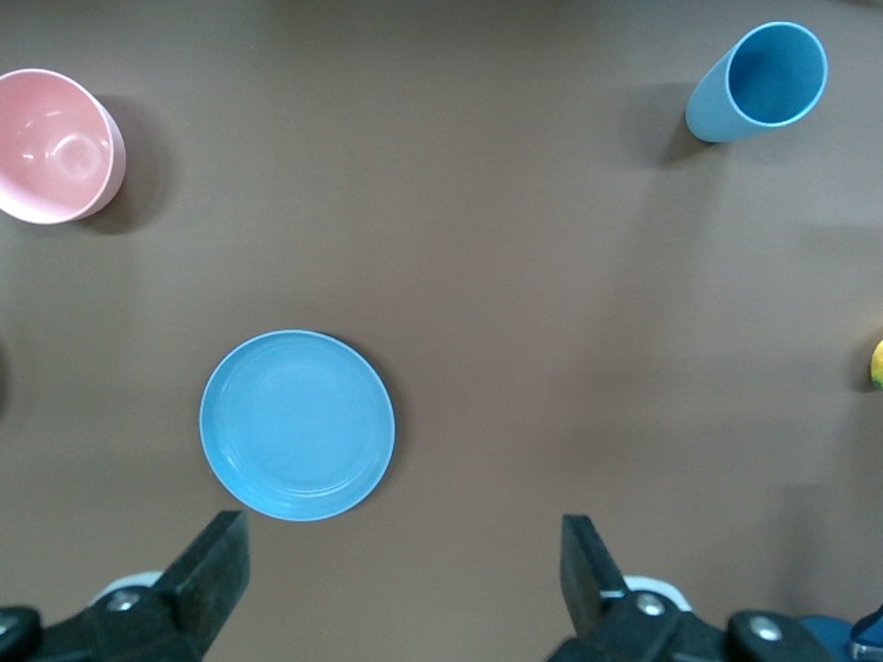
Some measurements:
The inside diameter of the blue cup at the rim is 0.075 m.
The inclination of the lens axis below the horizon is 83 degrees.
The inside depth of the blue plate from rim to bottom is 0.016 m.
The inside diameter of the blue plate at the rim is 0.188 m.
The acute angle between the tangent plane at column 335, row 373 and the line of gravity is 84 degrees.
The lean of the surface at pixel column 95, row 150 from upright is 83 degrees.
